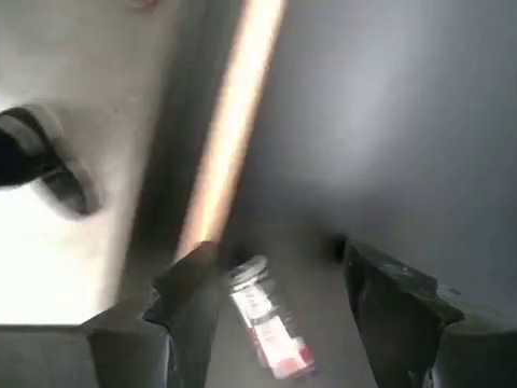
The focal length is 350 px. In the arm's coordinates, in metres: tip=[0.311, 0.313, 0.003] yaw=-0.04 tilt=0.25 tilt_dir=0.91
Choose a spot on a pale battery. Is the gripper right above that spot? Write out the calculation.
Pale battery: pixel (267, 322)
Where the gripper would land: (276, 244)
Offset right in the image ≈ -0.004 m
Offset up in the image ≈ -0.025 m
Image right, in the arm's axes = (cos(yaw), sin(yaw)) = (cos(-0.04), sin(-0.04)) = (0.999, -0.040)
Image up, in the arm's axes = (-sin(yaw), cos(yaw)) = (0.040, 0.999)
Move = offset right * image right + offset up * image up = -0.004 * (0.999, -0.040) + (-0.025) * (0.040, 0.999) = (-0.005, -0.025) m
Target = tip + move = (0.311, 0.313) + (-0.005, -0.025) = (0.306, 0.288) m
Distance to move = sqrt((-0.005)^2 + (-0.025)^2) = 0.025 m
Lined up (within 0.02 m)? 0.025 >= 0.02, so no
